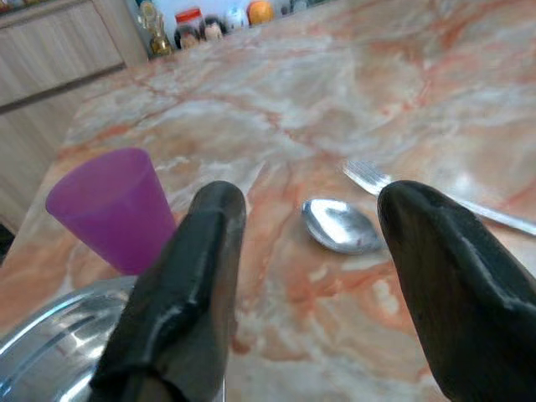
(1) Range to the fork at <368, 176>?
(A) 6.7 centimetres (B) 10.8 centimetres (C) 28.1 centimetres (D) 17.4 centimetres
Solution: (C)
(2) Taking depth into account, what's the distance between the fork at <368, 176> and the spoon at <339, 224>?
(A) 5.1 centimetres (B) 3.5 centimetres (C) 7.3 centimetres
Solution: (C)
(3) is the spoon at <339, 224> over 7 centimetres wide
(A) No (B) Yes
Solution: (A)
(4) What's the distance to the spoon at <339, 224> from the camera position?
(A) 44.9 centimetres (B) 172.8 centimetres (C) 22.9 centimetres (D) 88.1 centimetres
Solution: (C)
